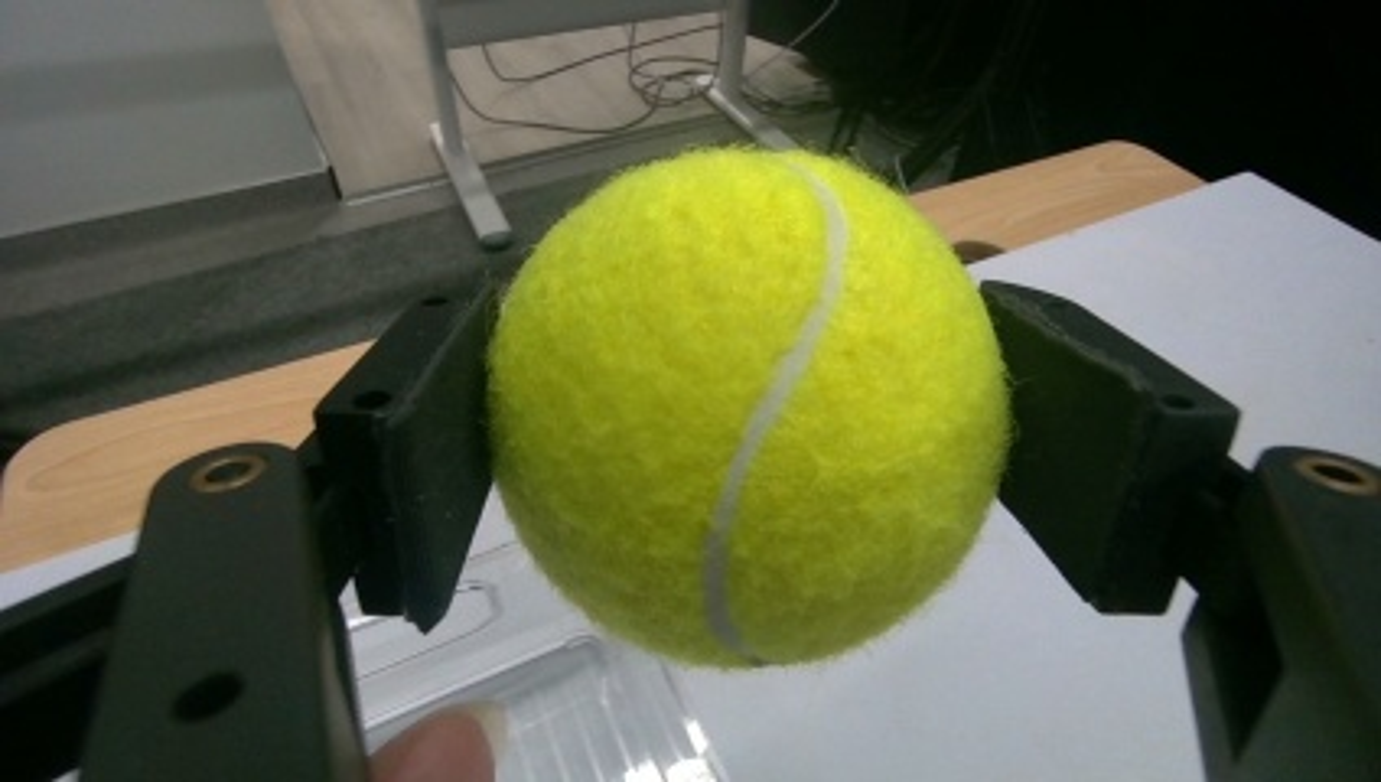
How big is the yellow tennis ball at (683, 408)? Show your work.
Real span ≈ 6.8 cm
Edge pixels: (490, 408), (1008, 408)
Apparent span = 1008 - 490 = 518 px
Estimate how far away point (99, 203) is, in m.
1.488
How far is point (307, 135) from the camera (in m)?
1.563
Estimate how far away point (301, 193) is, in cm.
161.2
